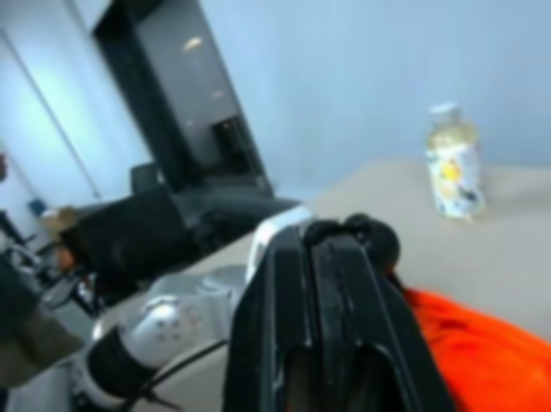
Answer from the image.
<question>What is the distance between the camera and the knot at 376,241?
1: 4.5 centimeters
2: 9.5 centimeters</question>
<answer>2</answer>
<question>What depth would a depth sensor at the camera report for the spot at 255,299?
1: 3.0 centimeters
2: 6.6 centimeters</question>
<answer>2</answer>
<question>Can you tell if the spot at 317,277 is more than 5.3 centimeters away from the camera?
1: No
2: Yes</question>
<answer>2</answer>
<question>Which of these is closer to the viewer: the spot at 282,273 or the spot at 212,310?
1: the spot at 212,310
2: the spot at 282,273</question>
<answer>2</answer>
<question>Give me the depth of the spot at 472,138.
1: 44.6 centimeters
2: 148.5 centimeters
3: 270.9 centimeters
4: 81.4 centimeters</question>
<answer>1</answer>
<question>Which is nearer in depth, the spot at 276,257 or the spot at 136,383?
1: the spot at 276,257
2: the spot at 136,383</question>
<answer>1</answer>
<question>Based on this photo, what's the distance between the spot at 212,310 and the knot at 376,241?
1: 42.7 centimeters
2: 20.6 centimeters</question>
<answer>2</answer>
